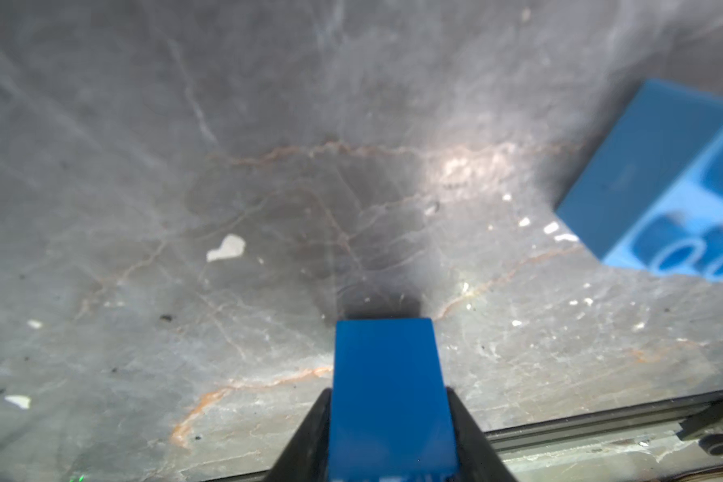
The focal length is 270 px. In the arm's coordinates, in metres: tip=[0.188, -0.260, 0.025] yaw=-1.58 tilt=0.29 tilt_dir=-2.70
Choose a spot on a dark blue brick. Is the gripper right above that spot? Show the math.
Dark blue brick: pixel (384, 357)
Where the gripper would land: (379, 349)
Gap right in the picture ≈ 0.001 m
Gap up in the picture ≈ 0.024 m, ignoring height (the point only appears below the landing spot because of the viewpoint)
Picture right, in the arm's axes = (cos(yaw), sin(yaw)) = (cos(-1.58), sin(-1.58)) = (-0.009, -1.000)
Picture up, in the arm's axes = (-sin(yaw), cos(yaw)) = (1.000, -0.009)
Move = gap right × picture right + gap up × picture up = 0.001 × (-0.009, -1.000) + 0.024 × (1.000, -0.009) = (0.024, -0.001) m
New position = tip + move = (0.188, -0.260) + (0.024, -0.001) = (0.212, -0.261) m
Length of the move = √(0.024² + (-0.001)²) = 0.024 m
Lined up (within 0.02 m)? 0.024 ≥ 0.02, so no
